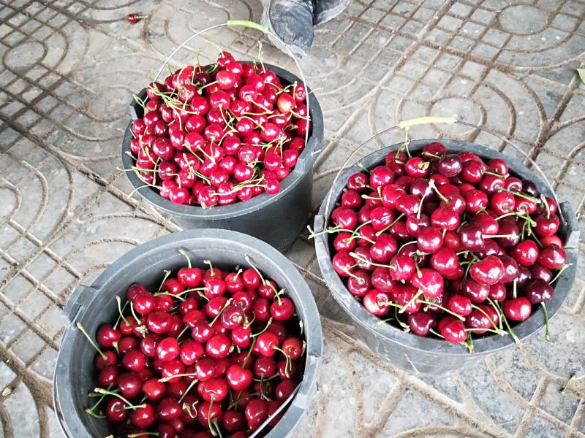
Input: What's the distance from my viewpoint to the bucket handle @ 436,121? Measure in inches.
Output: 28.8 in.
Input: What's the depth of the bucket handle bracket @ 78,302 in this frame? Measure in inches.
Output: 29.7 in.
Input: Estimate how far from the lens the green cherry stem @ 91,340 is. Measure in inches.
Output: 29.3 in.
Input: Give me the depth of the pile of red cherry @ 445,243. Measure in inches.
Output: 28.0 in.
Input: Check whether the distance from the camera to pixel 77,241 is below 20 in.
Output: Nope.
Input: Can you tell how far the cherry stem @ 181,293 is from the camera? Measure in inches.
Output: 31.2 in.
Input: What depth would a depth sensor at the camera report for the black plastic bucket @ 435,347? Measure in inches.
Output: 27.4 in.
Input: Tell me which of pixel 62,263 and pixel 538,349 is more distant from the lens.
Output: Pixel 62,263.
